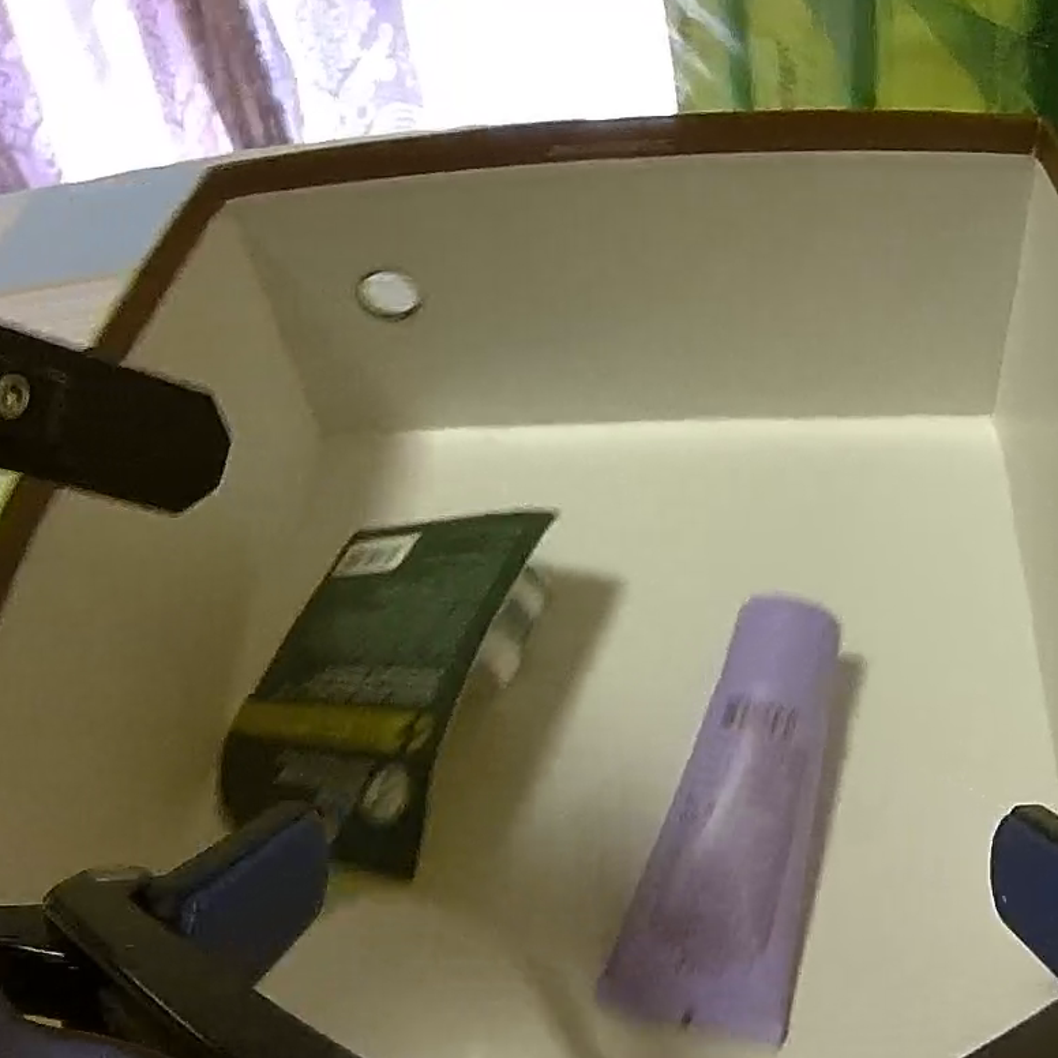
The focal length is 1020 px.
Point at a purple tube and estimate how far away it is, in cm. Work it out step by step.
Pixel: (732, 799)
Edges: (687, 1029), (780, 595)
Size in the image = √((780 − 687)² + (1029 − 595)²) = 444 px
Physical size ≈ 10.4 cm
Depth = focal length × physical size / size in the image = 1020 × 10.4 / 444 = 23.9 cm
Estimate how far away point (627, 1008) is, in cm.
21.2
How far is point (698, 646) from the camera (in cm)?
27.4
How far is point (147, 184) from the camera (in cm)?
48.4
